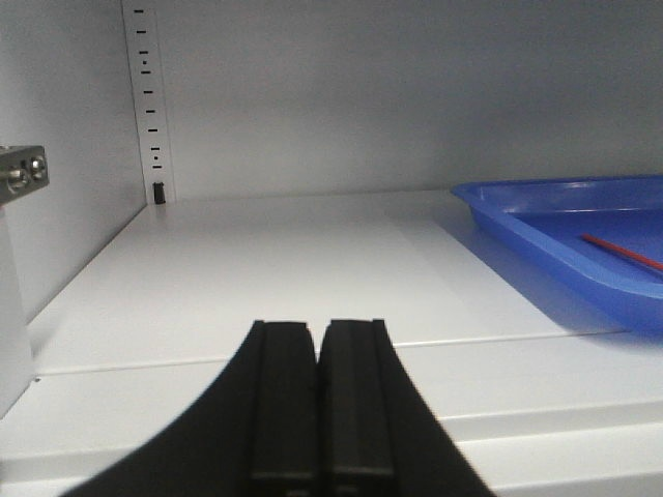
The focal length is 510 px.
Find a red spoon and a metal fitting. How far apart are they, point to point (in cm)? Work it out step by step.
Red spoon: pixel (622, 252), depth ~ 35.0 cm
Metal fitting: pixel (23, 174), depth ~ 18.6 cm
Difference across the image ~ 31.4 cm
Depth difference = 35.0 - 18.6 = 16.4 cm
Straight-line distance = sqrt(difference across the image**2 + depth difference**2) = sqrt(31.4**2 + 16.4**2) = 35.4 cm
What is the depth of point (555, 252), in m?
0.282
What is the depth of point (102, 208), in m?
0.421
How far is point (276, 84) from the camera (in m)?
0.552
